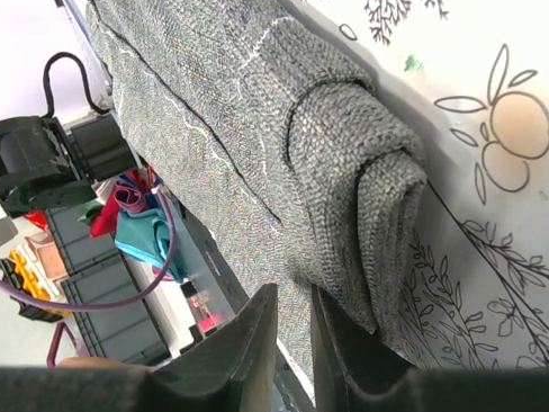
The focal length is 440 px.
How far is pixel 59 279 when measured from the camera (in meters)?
2.492

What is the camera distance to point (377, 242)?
0.292 feet

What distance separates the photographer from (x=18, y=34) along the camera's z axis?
0.660m

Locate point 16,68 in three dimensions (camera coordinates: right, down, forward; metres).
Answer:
(-0.386, -0.205, 0.693)

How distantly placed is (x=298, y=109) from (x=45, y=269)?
9.089 ft

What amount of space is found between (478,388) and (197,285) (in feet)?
2.511

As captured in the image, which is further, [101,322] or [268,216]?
[101,322]

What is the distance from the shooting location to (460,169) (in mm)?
76

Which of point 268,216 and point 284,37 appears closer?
point 284,37

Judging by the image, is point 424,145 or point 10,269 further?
point 10,269

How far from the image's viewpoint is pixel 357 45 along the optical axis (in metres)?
0.088

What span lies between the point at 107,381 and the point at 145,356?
7.953ft

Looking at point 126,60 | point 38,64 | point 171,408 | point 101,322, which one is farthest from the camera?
point 101,322

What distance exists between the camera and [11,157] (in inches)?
15.76

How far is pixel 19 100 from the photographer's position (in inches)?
28.91

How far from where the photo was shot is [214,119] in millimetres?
160

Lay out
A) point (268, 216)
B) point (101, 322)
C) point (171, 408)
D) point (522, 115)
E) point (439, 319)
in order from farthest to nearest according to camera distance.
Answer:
1. point (101, 322)
2. point (268, 216)
3. point (439, 319)
4. point (522, 115)
5. point (171, 408)

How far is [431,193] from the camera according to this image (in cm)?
8.5

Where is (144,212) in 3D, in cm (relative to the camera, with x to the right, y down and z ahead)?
(-20.7, 1.1, 71.8)

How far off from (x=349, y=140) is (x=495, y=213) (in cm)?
2.8

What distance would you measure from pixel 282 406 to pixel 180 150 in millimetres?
322

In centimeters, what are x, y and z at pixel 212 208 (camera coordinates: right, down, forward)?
(-3.1, 0.2, 22.1)

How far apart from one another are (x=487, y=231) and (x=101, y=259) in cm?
262.2
